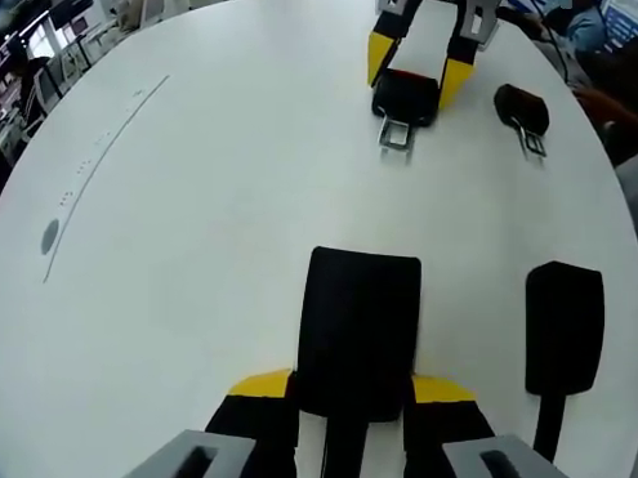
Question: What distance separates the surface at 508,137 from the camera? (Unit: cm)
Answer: 18.6

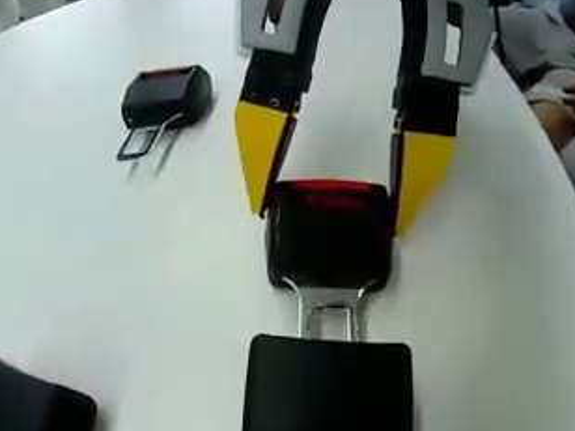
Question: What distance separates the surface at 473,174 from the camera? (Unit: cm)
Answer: 21.1

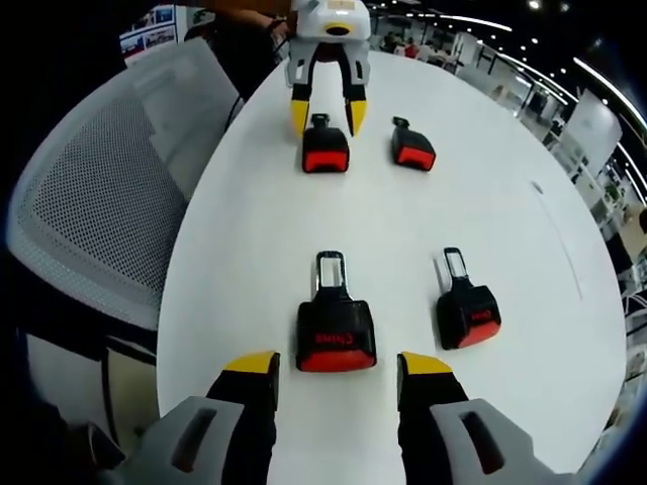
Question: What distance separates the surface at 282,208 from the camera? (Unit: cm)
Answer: 20.2

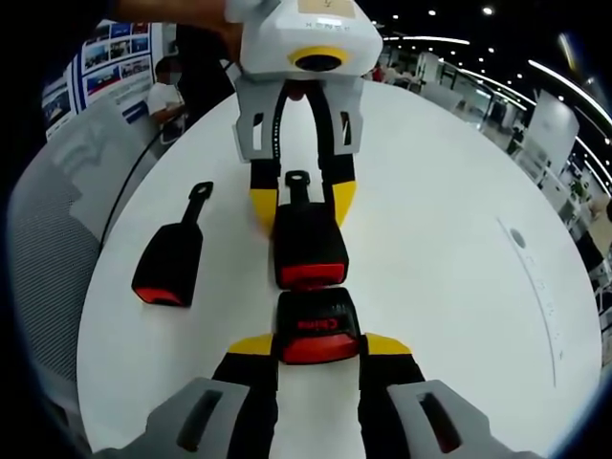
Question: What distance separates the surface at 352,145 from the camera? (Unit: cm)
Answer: 15.4

